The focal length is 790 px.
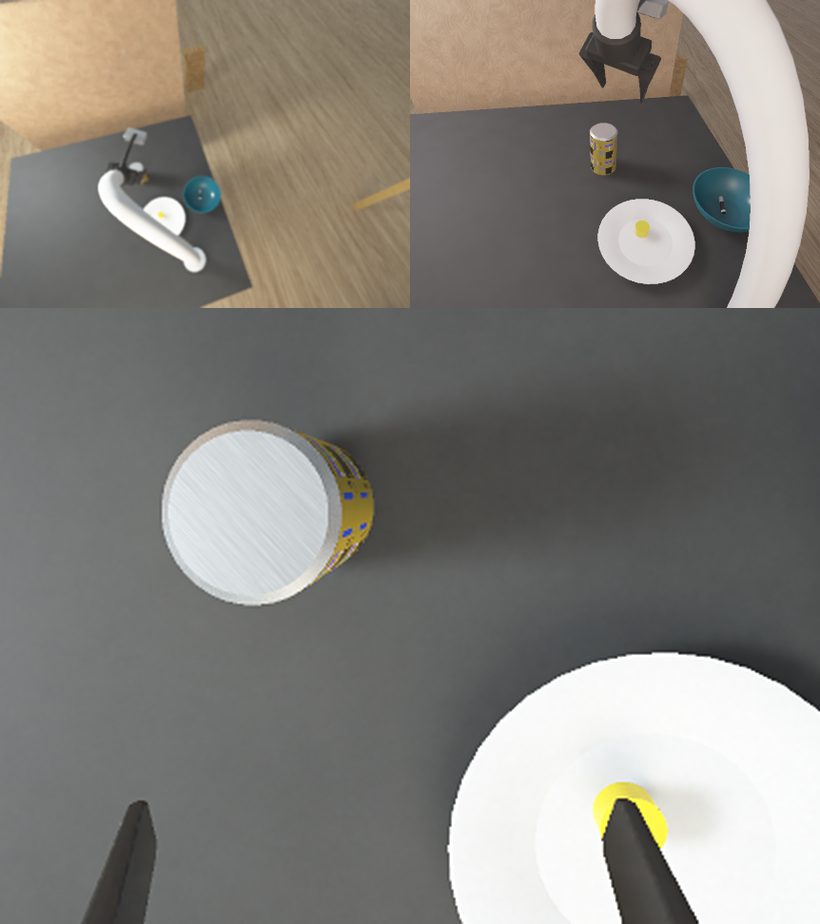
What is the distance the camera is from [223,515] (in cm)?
27.3

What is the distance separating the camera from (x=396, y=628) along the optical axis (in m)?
0.401

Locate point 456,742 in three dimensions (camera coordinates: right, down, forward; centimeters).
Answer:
(2.3, 6.3, 40.8)

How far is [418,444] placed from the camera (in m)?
0.385

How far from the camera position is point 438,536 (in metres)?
0.392

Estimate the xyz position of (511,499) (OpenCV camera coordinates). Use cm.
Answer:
(4.9, -5.7, 38.7)

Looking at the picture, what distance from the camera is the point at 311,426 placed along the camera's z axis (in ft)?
1.268

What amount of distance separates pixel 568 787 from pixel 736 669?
0.097 m

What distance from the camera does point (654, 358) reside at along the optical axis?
37.3cm

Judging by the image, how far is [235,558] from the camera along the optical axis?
275mm

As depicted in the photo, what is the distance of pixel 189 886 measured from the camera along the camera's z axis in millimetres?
429

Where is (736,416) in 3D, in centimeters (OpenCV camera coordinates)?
(15.2, -9.4, 37.6)

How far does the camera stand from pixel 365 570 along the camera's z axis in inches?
15.62
